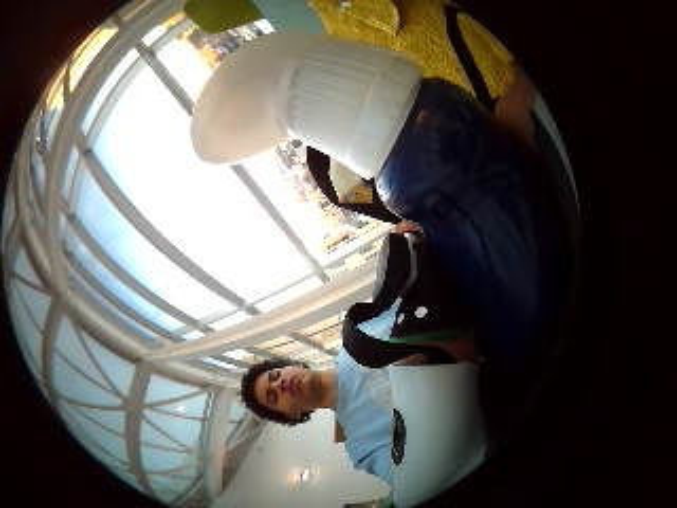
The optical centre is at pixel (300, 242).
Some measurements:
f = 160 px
[INFO] point (265, 255)-to-point (172, 324) depth gap: 2.0 ft
[INFO] point (265, 255)–point (257, 246) distance: 0.5 ft
[INFO] spatial distance point (174, 329) to point (172, 324): 0.6 ft
[INFO] camera-nearest of point (244, 278) and point (174, 329): Point (244, 278)
[INFO] point (257, 246) distance from lens: 5.8 ft
[INFO] distance from camera to point (229, 202): 4.8 ft
[INFO] depth to point (155, 221): 4.5 ft
